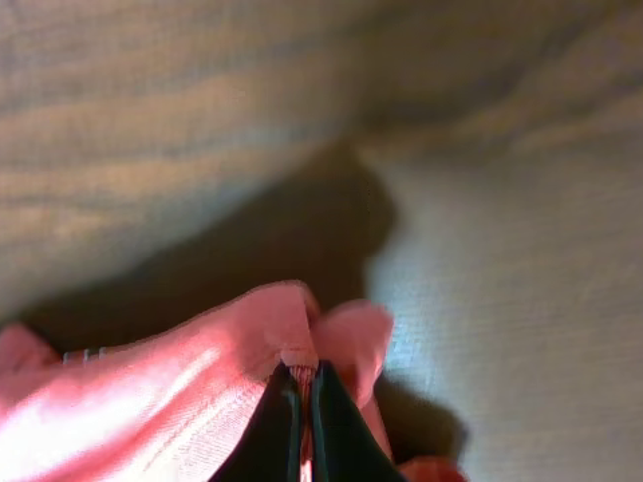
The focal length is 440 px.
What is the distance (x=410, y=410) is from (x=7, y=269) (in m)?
0.183

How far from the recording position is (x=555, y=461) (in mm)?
175

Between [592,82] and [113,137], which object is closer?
[592,82]

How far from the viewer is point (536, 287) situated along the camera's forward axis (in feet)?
0.525

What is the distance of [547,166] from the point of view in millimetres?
150

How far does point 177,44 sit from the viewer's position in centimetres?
15.5

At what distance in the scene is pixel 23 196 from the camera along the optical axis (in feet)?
0.576

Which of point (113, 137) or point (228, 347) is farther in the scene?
point (113, 137)

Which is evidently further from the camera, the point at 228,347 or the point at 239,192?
the point at 239,192

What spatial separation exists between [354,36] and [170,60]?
0.067 metres

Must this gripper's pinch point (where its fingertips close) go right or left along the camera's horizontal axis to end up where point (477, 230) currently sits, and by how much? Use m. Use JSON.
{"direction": "right", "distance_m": 0.060}

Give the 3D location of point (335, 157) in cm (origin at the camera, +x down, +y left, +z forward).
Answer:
(-3.0, -0.5, 15.8)

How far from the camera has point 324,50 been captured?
150 millimetres

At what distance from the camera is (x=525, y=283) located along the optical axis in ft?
0.525

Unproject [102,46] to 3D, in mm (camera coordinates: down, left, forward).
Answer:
(-73, 82, 158)

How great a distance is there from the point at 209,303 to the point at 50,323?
7.7 cm

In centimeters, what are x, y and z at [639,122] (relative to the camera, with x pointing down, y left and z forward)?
(-3.9, -10.3, 14.4)

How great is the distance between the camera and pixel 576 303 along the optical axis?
160 mm

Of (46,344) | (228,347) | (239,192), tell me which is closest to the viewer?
(228,347)

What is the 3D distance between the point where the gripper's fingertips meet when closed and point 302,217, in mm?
82

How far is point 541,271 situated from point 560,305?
0.050 ft

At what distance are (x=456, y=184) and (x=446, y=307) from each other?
0.152 ft

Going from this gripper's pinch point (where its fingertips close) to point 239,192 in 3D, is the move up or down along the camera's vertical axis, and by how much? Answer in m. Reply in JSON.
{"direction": "up", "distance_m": 0.053}

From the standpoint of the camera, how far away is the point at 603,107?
144mm

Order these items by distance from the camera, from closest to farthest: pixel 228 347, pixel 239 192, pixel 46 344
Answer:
pixel 228 347, pixel 239 192, pixel 46 344

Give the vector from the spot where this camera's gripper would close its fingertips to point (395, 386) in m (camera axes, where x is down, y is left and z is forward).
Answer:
(0.024, -0.034, 0.081)

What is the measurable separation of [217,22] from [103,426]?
15.2 cm
